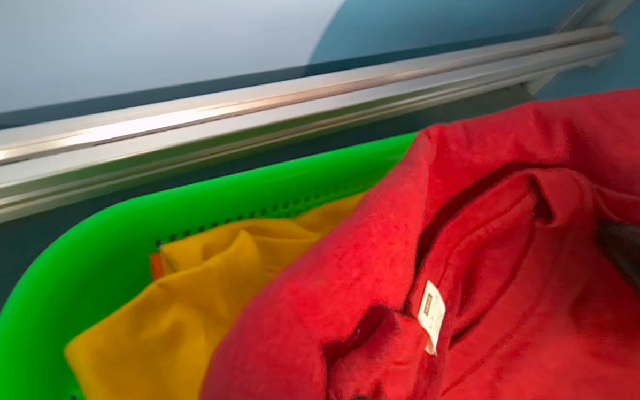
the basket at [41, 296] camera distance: 5.9 in
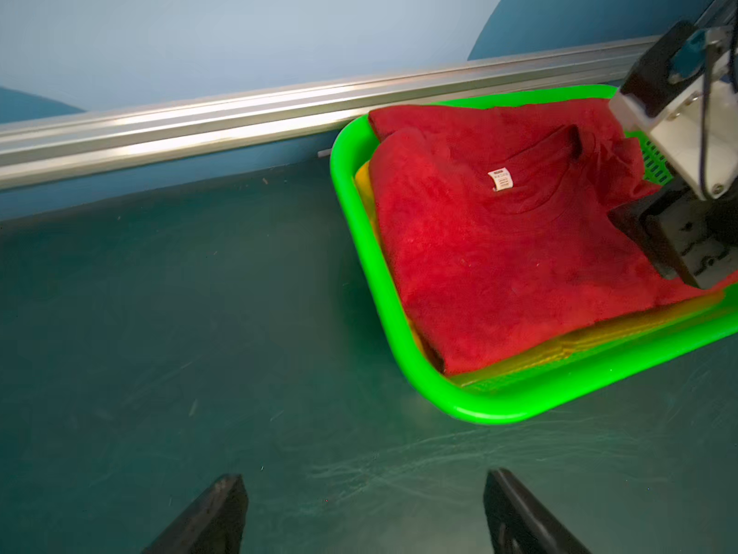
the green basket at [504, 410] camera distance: 7.3 in
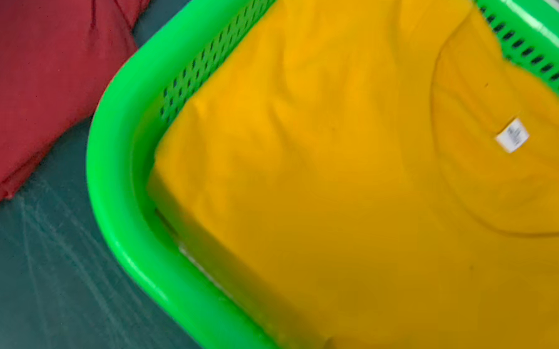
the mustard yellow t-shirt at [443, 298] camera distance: 10.3 in
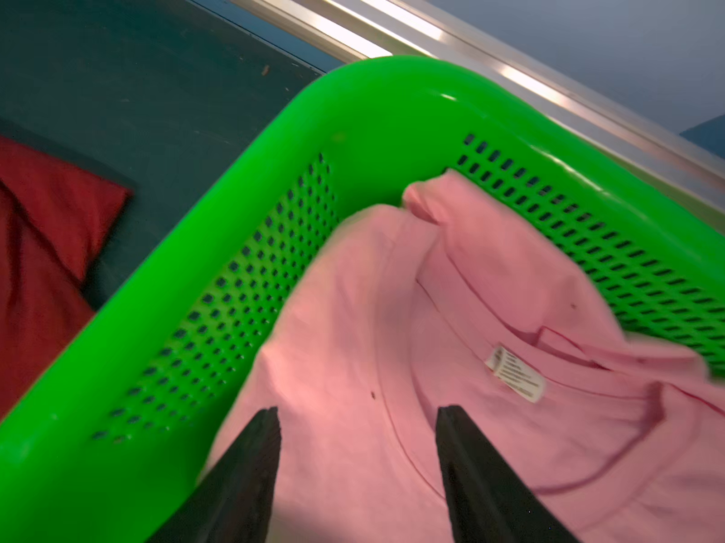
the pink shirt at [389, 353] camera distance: 7.0 in
